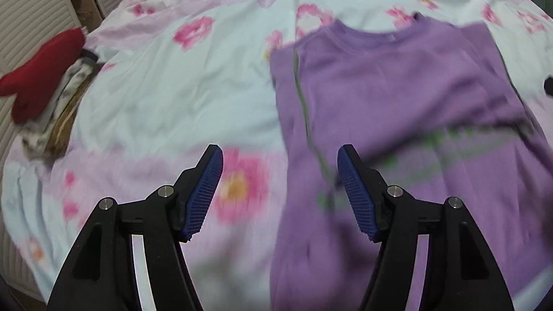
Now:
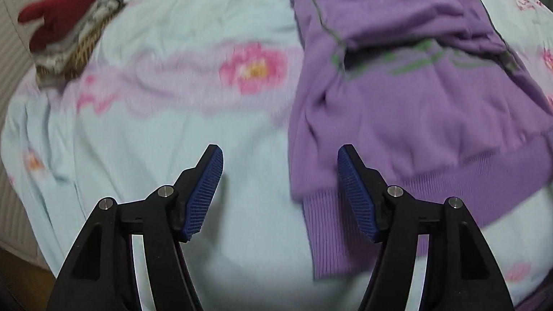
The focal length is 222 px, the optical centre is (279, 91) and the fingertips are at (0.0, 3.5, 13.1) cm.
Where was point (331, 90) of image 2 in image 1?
[316, 244]
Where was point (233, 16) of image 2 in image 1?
[205, 105]
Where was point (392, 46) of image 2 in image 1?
[396, 147]
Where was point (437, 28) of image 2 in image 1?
[451, 113]
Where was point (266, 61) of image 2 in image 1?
[245, 174]
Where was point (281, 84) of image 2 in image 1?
[263, 210]
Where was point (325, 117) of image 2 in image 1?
[309, 273]
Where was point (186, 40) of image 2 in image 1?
[156, 136]
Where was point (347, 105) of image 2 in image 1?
[334, 260]
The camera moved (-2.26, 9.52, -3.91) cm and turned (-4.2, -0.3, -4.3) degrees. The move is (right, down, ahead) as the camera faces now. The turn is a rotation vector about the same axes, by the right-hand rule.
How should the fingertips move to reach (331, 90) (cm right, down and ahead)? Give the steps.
Same point in image 1: (316, 244)
Lens distortion: too large to triangulate
Depth by eye ≈ 16.9 cm
Right of the camera = (x − centre x) × depth / focal length = (331 − 279) × 16.9 / 222 = 4.0 cm
Down from the camera = (y − centre y) × depth / focal length = (90 − 91) × 16.9 / 222 = -0.1 cm
From the fingertips = (right, down, depth) − fingertips = (4.0, -0.1, 16.9) − (0.0, 3.5, 13.1) = (4.0, -3.6, 3.8) cm
Would the fingertips close on that exact spot? no
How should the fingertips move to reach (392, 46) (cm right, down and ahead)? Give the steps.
Same point in image 1: (396, 147)
Lens distortion: too large to triangulate
Depth by eye ≈ 21.9 cm
Right of the camera ≈ 12.6 cm
Down from the camera ≈ -4.9 cm
From the fingertips = (right, down, depth) − fingertips = (12.6, -4.9, 21.9) − (0.0, 3.5, 13.1) = (12.6, -8.4, 8.8) cm
Would the fingertips close on that exact spot? no
